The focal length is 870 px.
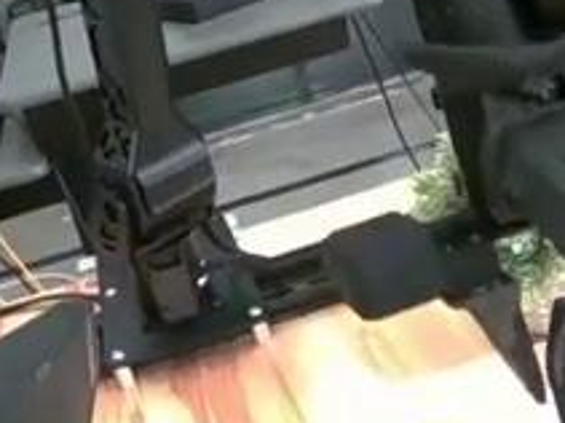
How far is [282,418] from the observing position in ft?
1.836

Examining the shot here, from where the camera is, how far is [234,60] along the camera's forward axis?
3.239 ft

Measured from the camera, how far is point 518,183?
33.4 cm

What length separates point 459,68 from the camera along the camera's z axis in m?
0.336

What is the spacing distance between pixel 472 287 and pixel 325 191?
2.612m

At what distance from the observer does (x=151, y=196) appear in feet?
1.968

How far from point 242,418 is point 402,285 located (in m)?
0.231

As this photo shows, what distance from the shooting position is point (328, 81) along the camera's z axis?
3.696 m

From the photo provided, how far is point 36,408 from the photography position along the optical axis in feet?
0.272

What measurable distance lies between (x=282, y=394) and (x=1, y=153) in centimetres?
59.1

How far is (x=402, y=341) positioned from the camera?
60.7 centimetres

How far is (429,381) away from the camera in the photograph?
0.560 meters

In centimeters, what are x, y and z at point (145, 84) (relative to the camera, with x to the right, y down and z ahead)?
(-9.2, -8.6, 57.6)

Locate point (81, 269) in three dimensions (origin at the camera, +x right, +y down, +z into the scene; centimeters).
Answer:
(-18.7, 5.3, 80.1)

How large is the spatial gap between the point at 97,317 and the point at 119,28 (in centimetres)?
25.1

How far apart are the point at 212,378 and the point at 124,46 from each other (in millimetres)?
239

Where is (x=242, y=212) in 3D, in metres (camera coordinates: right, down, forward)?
(-0.140, 0.002, 2.966)
